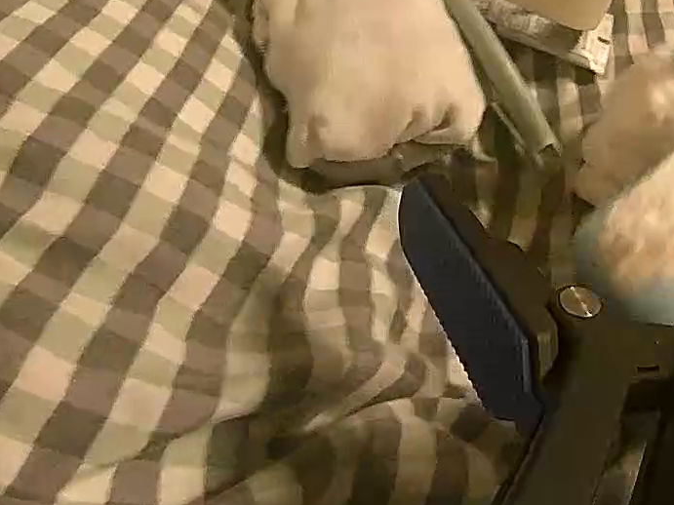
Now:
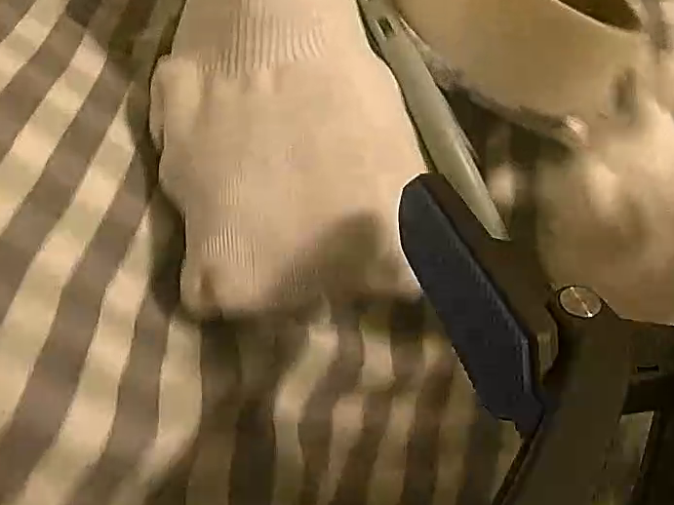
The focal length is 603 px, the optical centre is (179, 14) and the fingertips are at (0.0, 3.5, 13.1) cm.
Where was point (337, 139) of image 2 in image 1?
[405, 29]
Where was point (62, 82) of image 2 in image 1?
[169, 28]
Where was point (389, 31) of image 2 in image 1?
out of view
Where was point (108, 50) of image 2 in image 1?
out of view
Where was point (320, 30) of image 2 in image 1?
out of view
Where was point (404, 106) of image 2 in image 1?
[449, 15]
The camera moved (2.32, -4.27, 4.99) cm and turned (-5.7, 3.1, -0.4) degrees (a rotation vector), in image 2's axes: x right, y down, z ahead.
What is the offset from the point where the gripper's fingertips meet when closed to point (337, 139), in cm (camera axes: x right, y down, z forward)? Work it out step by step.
In image 1: (405, 29)
Lens distortion: small
Without the rotation = (405, 29) rotated by (5.7, -3.1, 0.4) degrees = (369, -29)
Shift in y = -29 − 139 = -168 px
Pixels from centre = -29 − 14 = -43 px
Depth = (focal length × move down − pixels from centre × move ahead) / shift = (603 × (-4.27) − (-43) × 4.99) / (-168) = (-2574.81 − (-214.57)) / (-168) = -2360.24 / (-168) = 14.0 cm
Right of the camera ≈ 3.8 cm
Down from the camera ≈ 3.0 cm
Offset = (right, down, depth) − fingertips = (3.8, 3.0, 14.0) − (0.0, 3.5, 13.1) = (3.8, -0.5, 0.9) cm
Between the fingers? maybe
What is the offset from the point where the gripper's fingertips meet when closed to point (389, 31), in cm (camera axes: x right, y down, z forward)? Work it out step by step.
In image 1: out of view, so can't triangulate
Estimated depth ≈ 16.0 cm
Right of the camera ≈ 5.8 cm
Down from the camera ≈ 0.5 cm
Offset = (right, down, depth) − fingertips = (5.8, 0.5, 16.0) − (0.0, 3.5, 13.1) = (5.8, -3.0, 2.9) cm
Between the fingers? no
